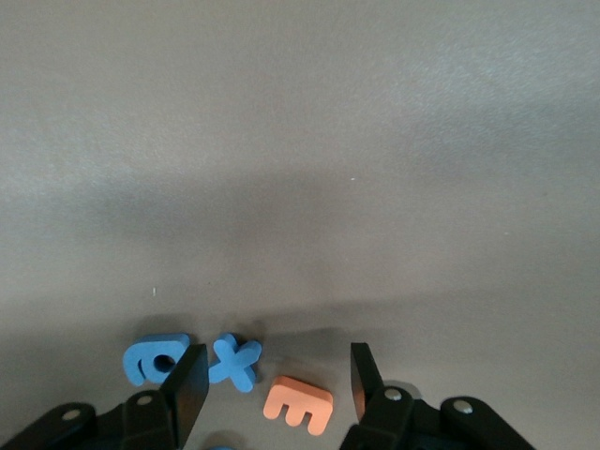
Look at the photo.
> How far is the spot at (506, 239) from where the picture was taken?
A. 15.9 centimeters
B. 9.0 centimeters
A. 15.9 centimeters
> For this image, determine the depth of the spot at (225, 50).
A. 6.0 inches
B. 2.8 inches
A. 6.0 inches
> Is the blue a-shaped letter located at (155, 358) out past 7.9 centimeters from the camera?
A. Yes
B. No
A. Yes
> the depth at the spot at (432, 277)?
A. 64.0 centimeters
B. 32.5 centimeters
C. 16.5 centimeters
C. 16.5 centimeters
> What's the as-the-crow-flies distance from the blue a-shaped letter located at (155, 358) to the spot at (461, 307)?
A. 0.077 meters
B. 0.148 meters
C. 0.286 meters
B. 0.148 meters
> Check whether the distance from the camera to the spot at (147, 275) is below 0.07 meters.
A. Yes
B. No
B. No
